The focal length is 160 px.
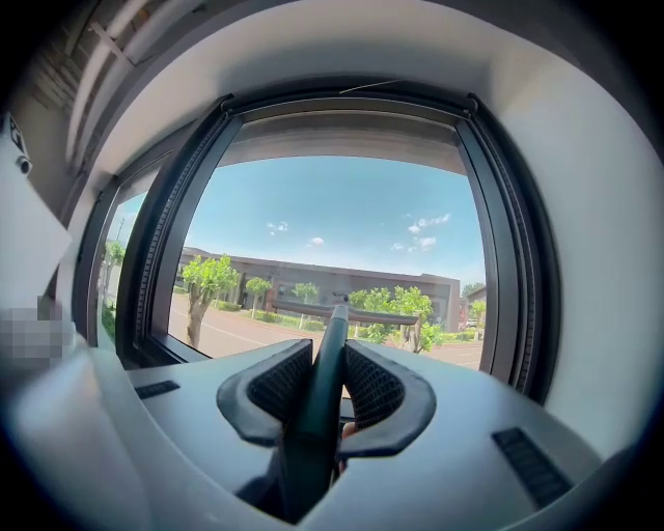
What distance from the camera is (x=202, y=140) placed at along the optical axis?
1.064 ft

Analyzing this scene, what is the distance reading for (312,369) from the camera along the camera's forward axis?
9.5 cm

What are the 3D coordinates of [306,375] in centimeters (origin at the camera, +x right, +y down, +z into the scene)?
(-1.6, 7.8, 9.4)

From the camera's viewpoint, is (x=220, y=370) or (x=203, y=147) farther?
(x=203, y=147)

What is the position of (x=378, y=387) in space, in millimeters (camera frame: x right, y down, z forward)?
(25, 63, 65)

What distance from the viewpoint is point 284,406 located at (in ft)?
0.223

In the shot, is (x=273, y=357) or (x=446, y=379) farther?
(x=273, y=357)

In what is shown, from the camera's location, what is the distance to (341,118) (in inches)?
16.92

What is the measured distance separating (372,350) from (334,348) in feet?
0.096

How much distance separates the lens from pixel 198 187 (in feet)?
1.145

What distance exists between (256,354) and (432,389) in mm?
84

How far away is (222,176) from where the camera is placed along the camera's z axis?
45.0cm

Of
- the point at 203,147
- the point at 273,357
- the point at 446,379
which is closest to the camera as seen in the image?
the point at 446,379

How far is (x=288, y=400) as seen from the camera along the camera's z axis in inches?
2.85

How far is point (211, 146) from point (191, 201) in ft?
0.637

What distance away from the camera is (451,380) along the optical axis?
0.154 ft

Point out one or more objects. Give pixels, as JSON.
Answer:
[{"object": "squeegee", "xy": [334, 316]}]
